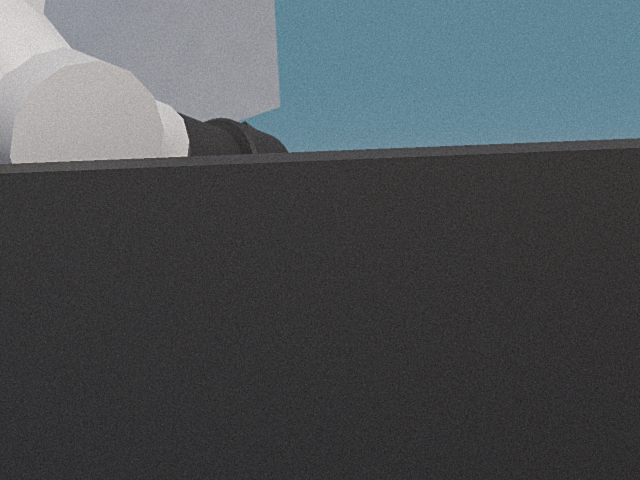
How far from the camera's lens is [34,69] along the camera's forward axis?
116.7cm

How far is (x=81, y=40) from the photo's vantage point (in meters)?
6.44

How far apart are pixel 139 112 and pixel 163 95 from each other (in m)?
5.62

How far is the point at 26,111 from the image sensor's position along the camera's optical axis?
114.6cm

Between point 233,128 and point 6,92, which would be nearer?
point 6,92

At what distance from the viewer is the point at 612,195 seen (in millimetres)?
1100

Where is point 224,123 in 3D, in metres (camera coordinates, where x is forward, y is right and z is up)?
(1.295, -0.056, 0.068)

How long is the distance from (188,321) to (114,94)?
0.433ft

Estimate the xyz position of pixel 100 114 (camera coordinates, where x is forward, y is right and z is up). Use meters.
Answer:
(1.166, -0.116, 0.066)

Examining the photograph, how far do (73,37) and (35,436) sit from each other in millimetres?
5343

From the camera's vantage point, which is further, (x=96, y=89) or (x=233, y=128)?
(x=233, y=128)

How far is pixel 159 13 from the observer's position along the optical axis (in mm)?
6714

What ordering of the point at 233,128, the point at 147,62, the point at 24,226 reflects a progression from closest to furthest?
1. the point at 24,226
2. the point at 233,128
3. the point at 147,62

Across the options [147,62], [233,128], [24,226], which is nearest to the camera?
[24,226]

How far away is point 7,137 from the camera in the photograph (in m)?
1.15

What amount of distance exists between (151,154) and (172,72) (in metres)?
5.64

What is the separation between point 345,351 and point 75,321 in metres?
0.14

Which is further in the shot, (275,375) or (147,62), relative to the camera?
(147,62)

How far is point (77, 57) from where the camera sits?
1.17 metres

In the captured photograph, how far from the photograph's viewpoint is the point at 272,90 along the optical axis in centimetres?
722.3

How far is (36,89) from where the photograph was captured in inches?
45.13

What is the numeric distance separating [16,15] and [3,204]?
13.4cm

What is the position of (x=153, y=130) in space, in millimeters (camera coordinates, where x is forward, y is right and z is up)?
(1183, -89, 59)
